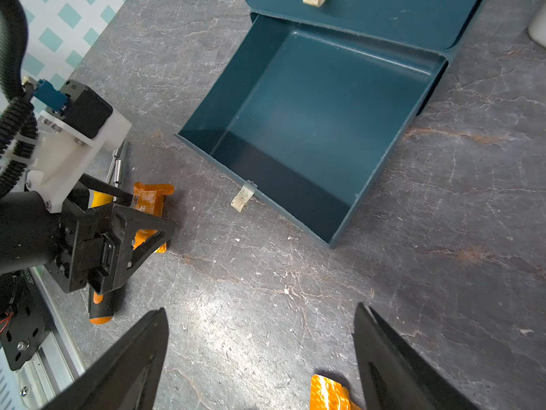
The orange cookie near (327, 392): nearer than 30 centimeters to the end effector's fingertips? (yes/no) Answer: Yes
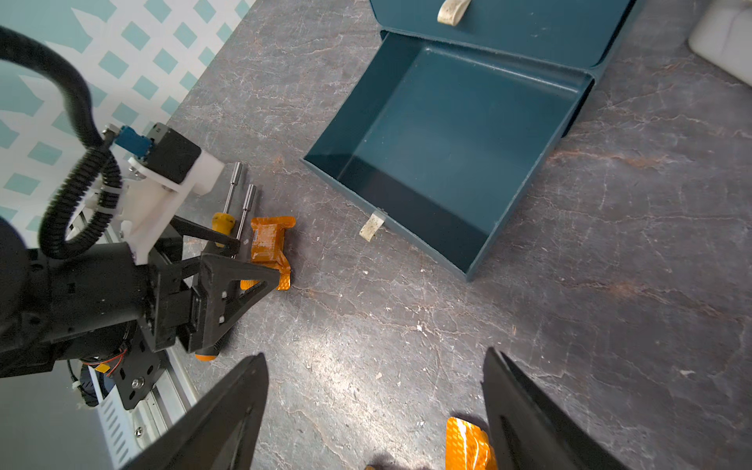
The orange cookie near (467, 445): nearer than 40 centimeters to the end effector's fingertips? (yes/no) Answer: Yes
